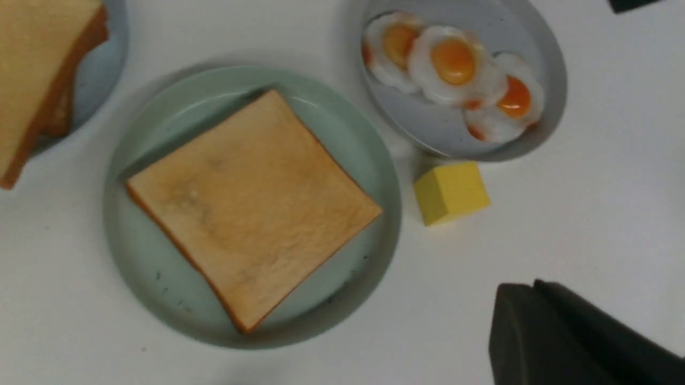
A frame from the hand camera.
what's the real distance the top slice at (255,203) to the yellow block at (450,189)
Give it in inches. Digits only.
5.1
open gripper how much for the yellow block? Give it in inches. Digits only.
1.8
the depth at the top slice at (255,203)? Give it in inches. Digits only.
11.9
